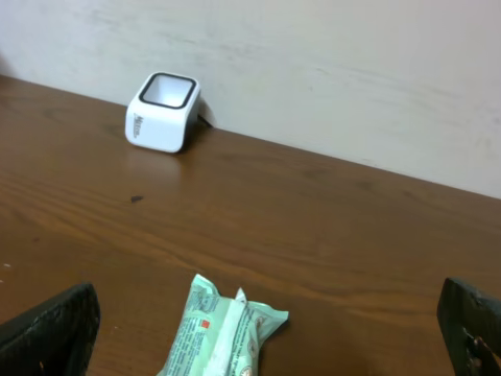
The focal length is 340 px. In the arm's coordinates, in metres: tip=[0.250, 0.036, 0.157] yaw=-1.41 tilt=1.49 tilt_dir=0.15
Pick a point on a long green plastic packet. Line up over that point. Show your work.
Long green plastic packet: at (227, 325)
Spot straight below the gripper: below the picture
Error right in the picture ≈ -0.005 m
Error up in the picture ≈ 0.095 m
Picture right, in the arm's axes = (cos(yaw), sin(yaw)) = (cos(-1.41), sin(-1.41)) = (0.160, -0.987)
Picture up, in the arm's axes = (-sin(yaw), cos(yaw)) = (0.987, 0.160)
Move = error right · picture right + error up · picture up = -0.005 · (0.160, -0.987) + 0.095 · (0.987, 0.160) = (0.093, 0.020) m
Goal = tip + move = (0.250, 0.036) + (0.093, 0.020) = (0.343, 0.056) m
Length of the move = √(0.093² + 0.020²) = 0.095 m
Already lined up (within 0.02 m)? 0.095 ≥ 0.02, so no
